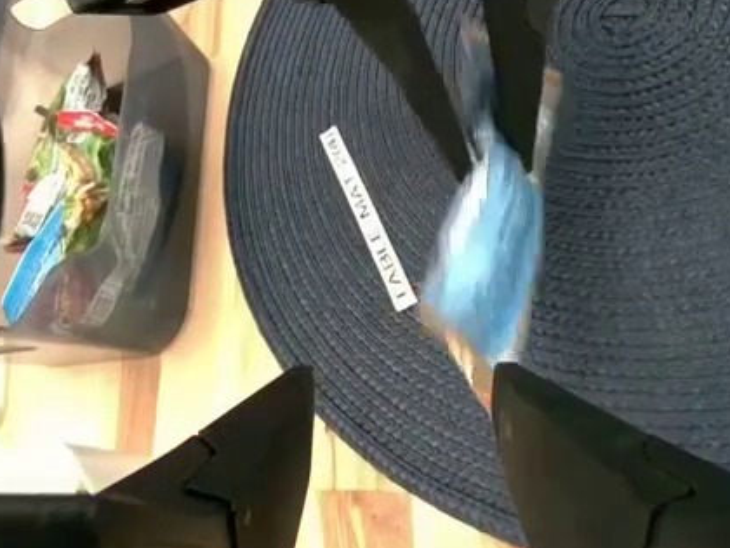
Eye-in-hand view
Projected onto the approach axis, the distance from the fingertips to the white strip at x=398, y=289 comes to 11.9 cm.
